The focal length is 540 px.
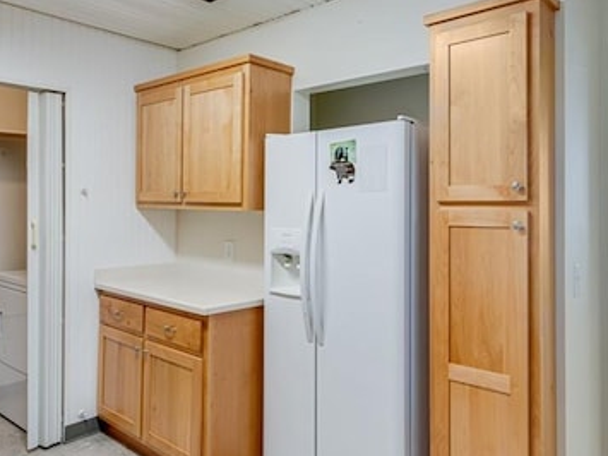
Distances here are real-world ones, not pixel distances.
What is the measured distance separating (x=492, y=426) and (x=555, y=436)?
226 mm

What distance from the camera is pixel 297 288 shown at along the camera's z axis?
258cm

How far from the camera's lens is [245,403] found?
2.75 meters

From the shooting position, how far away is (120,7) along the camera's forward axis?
9.67ft

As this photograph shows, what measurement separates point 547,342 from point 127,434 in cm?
236

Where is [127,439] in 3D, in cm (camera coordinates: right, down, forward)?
(-99, 119, 320)

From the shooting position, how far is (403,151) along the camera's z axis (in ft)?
6.96

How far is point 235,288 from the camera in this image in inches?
128

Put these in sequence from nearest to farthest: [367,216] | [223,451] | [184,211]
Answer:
[367,216] → [223,451] → [184,211]

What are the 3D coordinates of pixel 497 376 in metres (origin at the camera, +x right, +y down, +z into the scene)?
(0.71, 0.54, 1.95)

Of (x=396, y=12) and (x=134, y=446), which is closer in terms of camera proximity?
(x=396, y=12)

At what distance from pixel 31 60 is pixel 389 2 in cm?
202

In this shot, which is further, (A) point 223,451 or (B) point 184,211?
(B) point 184,211

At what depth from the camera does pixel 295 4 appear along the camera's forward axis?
2.83m

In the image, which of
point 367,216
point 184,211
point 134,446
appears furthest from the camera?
point 184,211

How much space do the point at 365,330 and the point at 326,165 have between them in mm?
735

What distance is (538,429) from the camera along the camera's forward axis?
1857mm

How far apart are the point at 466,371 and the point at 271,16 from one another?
217cm

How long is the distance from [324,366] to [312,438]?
1.13 feet

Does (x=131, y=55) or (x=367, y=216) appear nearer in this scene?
(x=367, y=216)

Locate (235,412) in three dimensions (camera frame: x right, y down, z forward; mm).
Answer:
(-326, 894, 2714)

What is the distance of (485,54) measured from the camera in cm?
192

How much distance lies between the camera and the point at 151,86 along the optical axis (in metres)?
3.39
